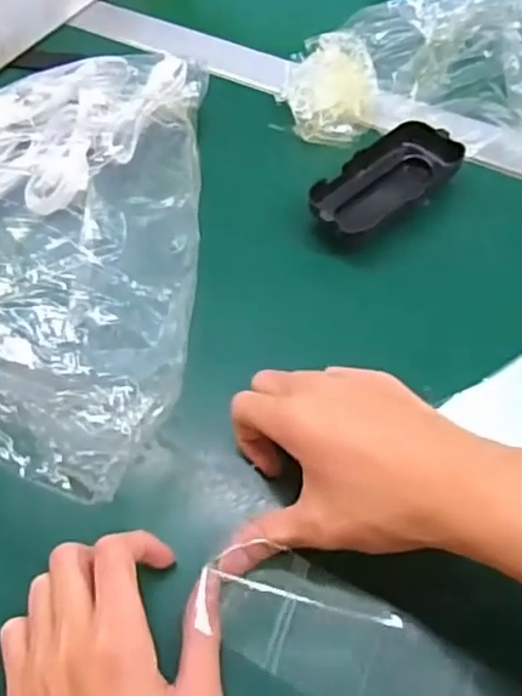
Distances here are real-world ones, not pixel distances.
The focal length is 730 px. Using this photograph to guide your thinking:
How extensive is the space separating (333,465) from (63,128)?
307 millimetres

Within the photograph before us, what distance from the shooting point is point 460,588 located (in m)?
0.359

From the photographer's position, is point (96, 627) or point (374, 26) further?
point (374, 26)

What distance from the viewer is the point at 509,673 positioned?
13.65 inches

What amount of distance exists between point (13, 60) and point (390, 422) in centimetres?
45.8

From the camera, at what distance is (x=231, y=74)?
55.0cm

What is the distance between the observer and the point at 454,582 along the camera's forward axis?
359 millimetres

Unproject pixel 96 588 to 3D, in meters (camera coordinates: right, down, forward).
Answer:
(-0.074, 0.106, 0.328)

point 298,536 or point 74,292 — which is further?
point 74,292

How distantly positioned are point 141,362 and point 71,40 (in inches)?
13.69

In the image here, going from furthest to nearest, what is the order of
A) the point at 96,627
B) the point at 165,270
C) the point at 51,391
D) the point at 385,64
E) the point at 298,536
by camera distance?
the point at 385,64 > the point at 165,270 > the point at 51,391 > the point at 298,536 > the point at 96,627

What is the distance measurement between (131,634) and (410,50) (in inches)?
17.32

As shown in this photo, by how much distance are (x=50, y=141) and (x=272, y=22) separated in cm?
196.9

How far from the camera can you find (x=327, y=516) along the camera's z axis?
342mm

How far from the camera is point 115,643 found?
309 millimetres

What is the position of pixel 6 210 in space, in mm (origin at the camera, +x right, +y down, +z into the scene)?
(-173, -94, 477)

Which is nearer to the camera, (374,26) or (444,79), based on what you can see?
(444,79)

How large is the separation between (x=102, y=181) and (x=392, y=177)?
0.664 feet

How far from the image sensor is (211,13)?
88.87 inches

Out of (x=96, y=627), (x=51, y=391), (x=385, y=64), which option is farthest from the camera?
(x=385, y=64)

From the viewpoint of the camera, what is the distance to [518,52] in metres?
0.471

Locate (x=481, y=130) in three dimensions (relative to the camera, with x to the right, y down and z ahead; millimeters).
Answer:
(153, -154, 512)

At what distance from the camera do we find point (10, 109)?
18.58 inches
